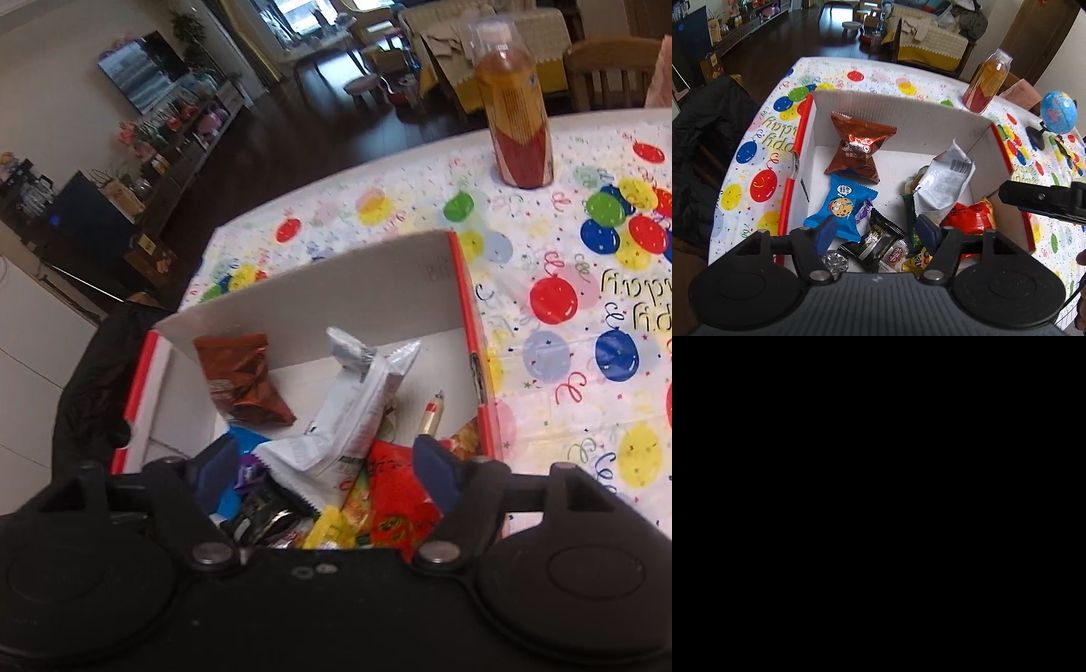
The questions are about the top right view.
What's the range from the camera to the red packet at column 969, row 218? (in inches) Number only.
9.0
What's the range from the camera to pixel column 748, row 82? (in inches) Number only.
54.5
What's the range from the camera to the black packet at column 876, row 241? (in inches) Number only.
8.6
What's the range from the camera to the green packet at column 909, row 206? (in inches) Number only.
10.0
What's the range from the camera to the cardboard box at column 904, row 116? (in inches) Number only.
10.4
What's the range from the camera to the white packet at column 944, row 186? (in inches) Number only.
9.2
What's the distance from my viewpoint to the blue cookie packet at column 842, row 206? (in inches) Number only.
8.8
